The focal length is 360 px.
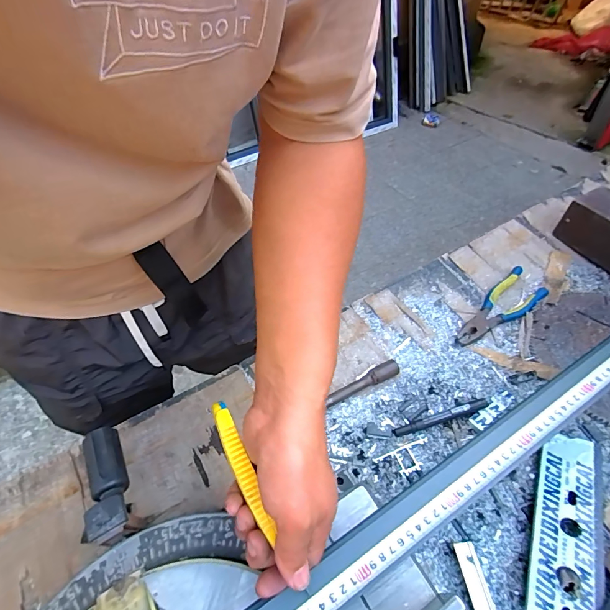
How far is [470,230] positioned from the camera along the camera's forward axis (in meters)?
1.71

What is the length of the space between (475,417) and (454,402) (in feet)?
0.10

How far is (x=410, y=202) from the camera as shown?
71.86 inches

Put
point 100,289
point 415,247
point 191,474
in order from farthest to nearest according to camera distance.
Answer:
point 415,247, point 191,474, point 100,289

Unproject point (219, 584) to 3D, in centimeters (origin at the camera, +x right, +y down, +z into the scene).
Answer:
(-7.5, 24.7, 32.1)

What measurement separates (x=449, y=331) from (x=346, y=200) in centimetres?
36.2

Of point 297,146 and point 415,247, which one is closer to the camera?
point 297,146

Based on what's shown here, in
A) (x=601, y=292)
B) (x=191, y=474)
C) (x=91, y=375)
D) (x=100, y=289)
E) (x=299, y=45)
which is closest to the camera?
(x=299, y=45)

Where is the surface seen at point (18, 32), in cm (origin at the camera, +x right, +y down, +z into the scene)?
(-12.2, -11.5, 15.4)

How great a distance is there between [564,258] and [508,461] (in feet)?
1.54

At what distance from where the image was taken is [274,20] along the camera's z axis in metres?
0.20

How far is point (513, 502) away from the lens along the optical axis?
43.0 centimetres

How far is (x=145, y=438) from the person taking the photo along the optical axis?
1.579 ft

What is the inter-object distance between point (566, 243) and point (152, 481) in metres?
0.78

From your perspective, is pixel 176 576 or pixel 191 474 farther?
pixel 191 474

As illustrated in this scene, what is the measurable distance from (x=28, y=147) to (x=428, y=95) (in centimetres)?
278.4

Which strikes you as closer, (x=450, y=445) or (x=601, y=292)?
(x=450, y=445)

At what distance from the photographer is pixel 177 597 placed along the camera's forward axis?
1.037 ft

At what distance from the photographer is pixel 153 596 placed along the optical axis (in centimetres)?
31.7

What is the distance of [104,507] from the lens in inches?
14.50

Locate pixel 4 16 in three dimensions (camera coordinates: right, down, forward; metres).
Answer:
(-0.122, -0.118, 0.148)

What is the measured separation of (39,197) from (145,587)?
33.8 centimetres

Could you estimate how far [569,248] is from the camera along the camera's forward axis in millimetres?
662
